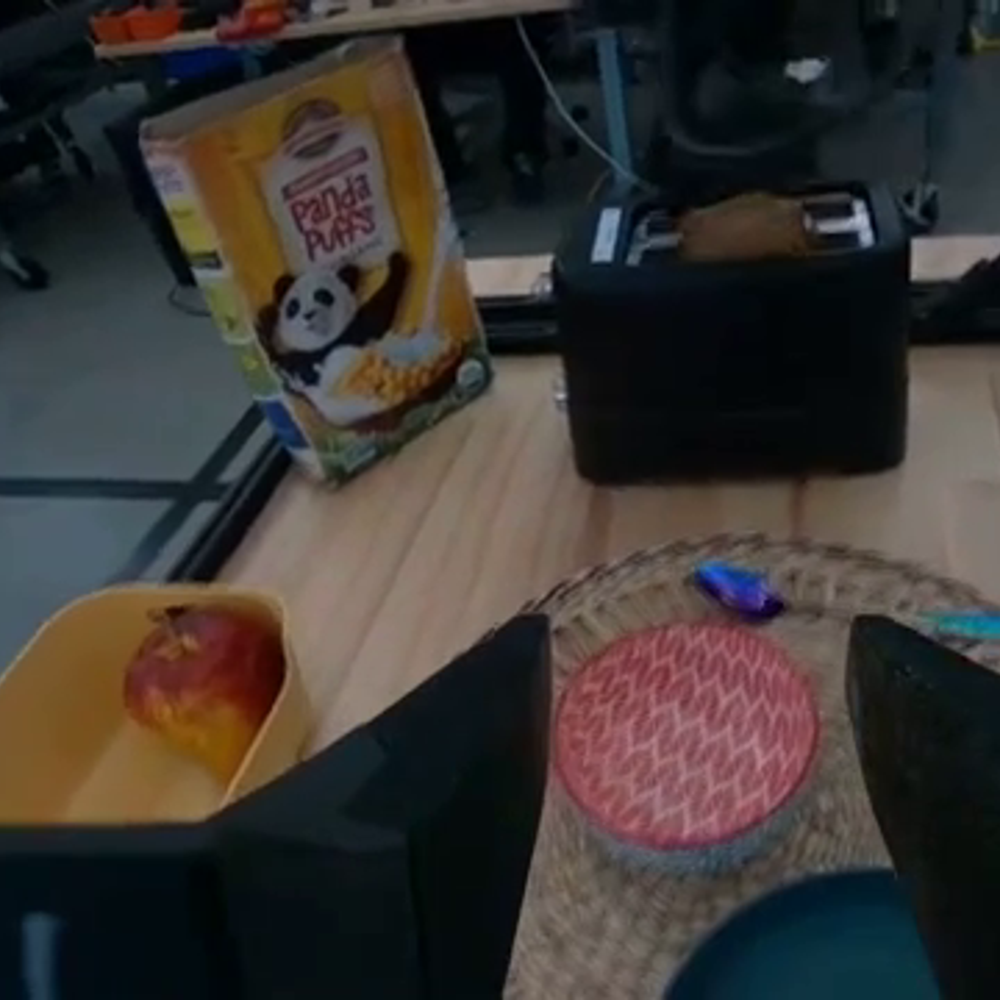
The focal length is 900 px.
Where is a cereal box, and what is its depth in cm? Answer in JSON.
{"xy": [290, 165], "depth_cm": 55.1}
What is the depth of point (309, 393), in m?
0.63
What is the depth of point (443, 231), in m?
0.67
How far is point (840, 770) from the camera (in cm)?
43.9
